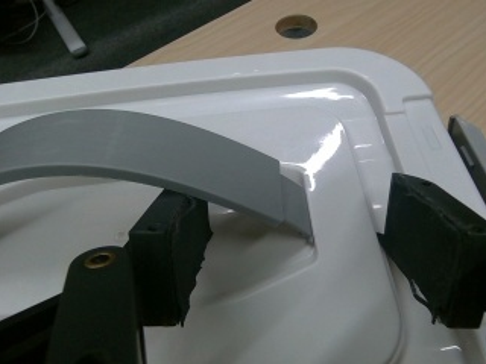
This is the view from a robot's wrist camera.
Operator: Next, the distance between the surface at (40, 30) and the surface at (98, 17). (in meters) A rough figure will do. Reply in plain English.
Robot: The distance from the surface at (40, 30) to the surface at (98, 17) is 0.3 meters.
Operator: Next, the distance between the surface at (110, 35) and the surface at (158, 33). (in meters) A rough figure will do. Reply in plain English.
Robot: The distance from the surface at (110, 35) to the surface at (158, 33) is 0.2 meters.
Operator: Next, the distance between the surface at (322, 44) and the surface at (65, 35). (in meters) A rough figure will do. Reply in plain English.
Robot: The distance from the surface at (322, 44) to the surface at (65, 35) is 1.6 meters.
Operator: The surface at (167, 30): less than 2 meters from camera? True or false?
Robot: True
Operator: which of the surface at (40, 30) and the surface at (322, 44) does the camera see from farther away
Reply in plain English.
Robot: Between the surface at (40, 30) and the surface at (322, 44), the object deeper in the scene is the surface at (40, 30).
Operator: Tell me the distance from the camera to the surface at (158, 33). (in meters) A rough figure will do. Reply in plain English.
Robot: The camera sees the surface at (158, 33) at a depth of 1.5 meters.
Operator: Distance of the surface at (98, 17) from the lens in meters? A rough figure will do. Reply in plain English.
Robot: The surface at (98, 17) is at a depth of 1.7 meters.
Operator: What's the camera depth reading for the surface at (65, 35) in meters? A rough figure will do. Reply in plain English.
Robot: The z-distance from the camera to the surface at (65, 35) is 1.6 meters.
